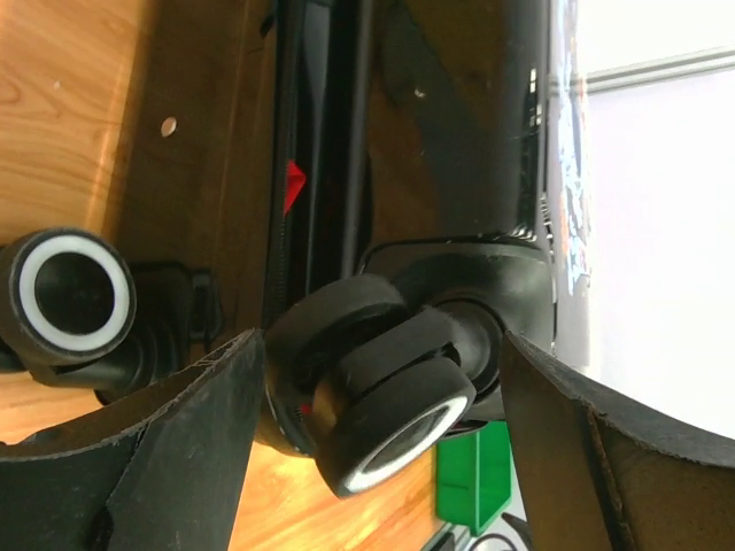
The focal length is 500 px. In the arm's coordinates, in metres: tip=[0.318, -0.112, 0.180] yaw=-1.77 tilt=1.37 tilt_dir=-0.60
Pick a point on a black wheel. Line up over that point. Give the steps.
Black wheel: at (60, 297)
Going straight down, the gripper lands at: (380, 338)
Offset right in the image ≈ -0.024 m
Offset up in the image ≈ 0.017 m
Image right, in the arm's axes = (cos(yaw), sin(yaw)) = (cos(-1.77), sin(-1.77)) = (-0.198, -0.980)
Image up, in the arm's axes = (-sin(yaw), cos(yaw)) = (0.980, -0.198)
Move = offset right * image right + offset up * image up = -0.024 * (-0.198, -0.980) + 0.017 * (0.980, -0.198) = (0.021, 0.020) m
Target = tip + move = (0.318, -0.112) + (0.021, 0.020) = (0.339, -0.092) m
Length of the move = sqrt(0.021^2 + 0.020^2) = 0.029 m
Lined up already (within 0.02 m)? 0.029 >= 0.02, so no
